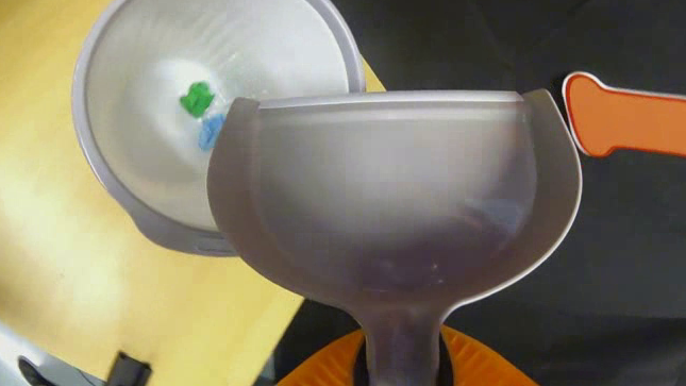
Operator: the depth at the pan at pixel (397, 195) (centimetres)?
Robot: 16.4 cm
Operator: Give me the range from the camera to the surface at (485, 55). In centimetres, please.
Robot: 39.2 cm
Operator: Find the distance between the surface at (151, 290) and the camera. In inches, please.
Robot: 14.9 in
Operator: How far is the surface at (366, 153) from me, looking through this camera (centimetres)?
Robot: 16.8 cm
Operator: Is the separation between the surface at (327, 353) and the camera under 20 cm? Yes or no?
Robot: yes
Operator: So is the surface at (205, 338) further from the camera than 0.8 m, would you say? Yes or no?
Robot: no
